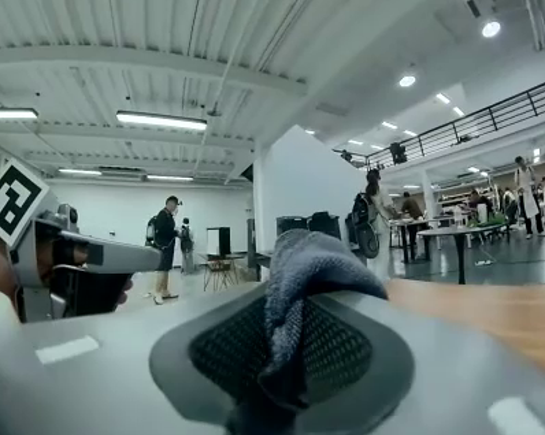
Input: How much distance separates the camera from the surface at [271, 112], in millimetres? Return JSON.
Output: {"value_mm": 2930}
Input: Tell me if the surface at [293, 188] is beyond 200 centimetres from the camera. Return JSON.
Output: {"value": true}
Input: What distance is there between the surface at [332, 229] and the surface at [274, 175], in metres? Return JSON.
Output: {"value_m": 1.538}
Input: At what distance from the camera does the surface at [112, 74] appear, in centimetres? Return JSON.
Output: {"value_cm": 175.9}
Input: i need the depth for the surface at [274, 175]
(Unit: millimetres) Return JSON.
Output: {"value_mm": 4045}
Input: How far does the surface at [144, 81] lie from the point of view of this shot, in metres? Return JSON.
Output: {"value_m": 1.980}
